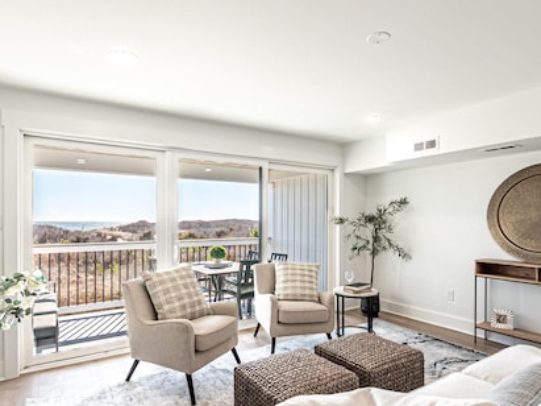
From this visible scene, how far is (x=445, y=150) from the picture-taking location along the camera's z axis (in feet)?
11.5

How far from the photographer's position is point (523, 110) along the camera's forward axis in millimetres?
2905

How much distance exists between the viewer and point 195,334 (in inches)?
94.7

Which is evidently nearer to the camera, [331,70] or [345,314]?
[331,70]

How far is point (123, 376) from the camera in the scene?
2720 millimetres

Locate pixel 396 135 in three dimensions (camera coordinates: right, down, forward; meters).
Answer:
(1.44, -0.77, 3.99)

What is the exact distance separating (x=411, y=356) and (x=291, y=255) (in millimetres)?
2632

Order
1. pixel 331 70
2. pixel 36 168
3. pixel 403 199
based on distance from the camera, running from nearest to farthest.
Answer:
pixel 331 70 < pixel 36 168 < pixel 403 199

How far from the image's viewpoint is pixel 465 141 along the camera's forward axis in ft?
10.9

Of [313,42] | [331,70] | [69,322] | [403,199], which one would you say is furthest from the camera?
[403,199]

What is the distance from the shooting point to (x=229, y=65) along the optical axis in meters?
2.45

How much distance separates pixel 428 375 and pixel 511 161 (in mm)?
2316

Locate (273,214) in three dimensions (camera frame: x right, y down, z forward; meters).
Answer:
(0.03, 0.15, 4.42)

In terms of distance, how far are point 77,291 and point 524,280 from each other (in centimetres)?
436

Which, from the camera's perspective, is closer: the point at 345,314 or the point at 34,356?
the point at 34,356

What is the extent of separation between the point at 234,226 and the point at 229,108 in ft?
4.70

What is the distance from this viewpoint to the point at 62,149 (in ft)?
10.6

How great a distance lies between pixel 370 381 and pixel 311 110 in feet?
8.00

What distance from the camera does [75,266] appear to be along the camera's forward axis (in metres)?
3.45

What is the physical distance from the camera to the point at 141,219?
11.5ft

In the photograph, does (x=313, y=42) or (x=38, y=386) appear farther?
(x=38, y=386)

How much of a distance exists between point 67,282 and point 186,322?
1799 mm

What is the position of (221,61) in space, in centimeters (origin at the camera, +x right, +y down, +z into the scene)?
(-33, -96, 239)
